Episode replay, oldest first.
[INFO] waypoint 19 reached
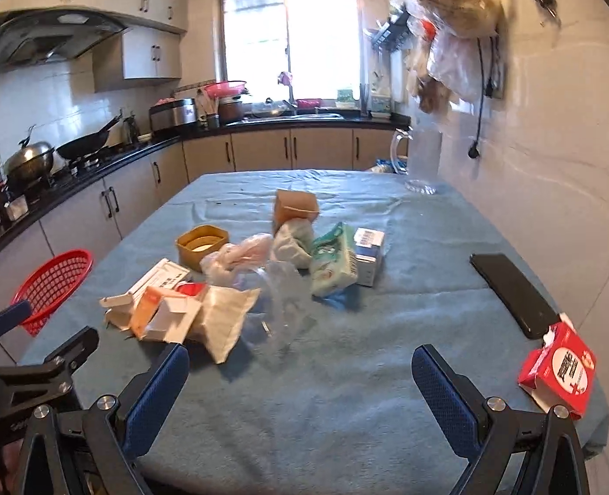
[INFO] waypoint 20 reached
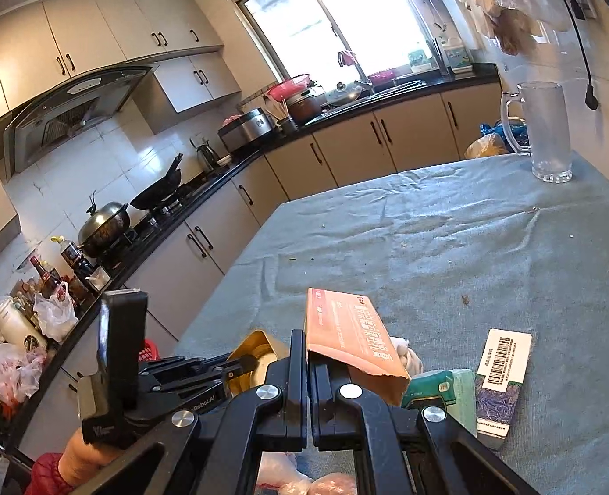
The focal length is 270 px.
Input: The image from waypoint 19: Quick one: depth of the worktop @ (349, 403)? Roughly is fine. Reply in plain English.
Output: The worktop @ (349, 403) sits 175 mm from the camera.
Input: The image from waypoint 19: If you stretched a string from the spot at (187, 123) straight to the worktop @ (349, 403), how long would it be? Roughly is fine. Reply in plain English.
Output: The distance separating the spot at (187, 123) and the worktop @ (349, 403) is roughly 1870 mm.
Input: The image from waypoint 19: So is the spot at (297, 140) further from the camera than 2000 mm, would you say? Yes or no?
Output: no
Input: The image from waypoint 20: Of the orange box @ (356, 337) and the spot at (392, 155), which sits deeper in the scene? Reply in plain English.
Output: Of the orange box @ (356, 337) and the spot at (392, 155), the more remote from the camera is the spot at (392, 155).
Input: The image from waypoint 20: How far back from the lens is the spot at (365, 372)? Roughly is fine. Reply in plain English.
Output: The depth of the spot at (365, 372) is 85 mm.
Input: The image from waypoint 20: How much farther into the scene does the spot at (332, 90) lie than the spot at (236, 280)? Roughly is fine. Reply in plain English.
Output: The spot at (332, 90) is more remote from the camera than the spot at (236, 280) by 1277 mm.
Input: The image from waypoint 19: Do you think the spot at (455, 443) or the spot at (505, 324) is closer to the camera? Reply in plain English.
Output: Comparing how far the spot at (455, 443) and the spot at (505, 324) are from the camera, the nearer is the spot at (455, 443).
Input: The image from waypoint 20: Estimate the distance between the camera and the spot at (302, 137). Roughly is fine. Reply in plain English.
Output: The distance from the camera to the spot at (302, 137) is 1471 mm.
